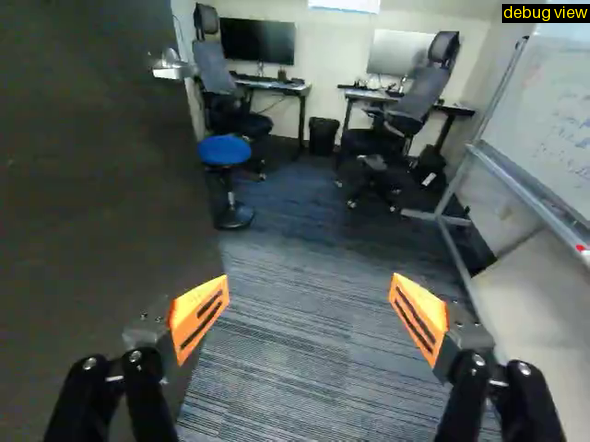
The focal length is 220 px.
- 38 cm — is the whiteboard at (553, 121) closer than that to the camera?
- No
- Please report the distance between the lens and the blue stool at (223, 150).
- 131 cm
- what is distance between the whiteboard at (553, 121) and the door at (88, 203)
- 157 cm
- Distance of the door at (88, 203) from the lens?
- 40 cm
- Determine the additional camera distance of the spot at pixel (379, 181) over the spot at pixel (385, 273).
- 93 cm
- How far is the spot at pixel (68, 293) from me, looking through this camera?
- 37 cm
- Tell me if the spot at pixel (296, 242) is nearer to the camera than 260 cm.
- Yes
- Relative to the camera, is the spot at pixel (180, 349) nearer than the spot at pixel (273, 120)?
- Yes
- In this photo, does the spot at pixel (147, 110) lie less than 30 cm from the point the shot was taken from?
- No
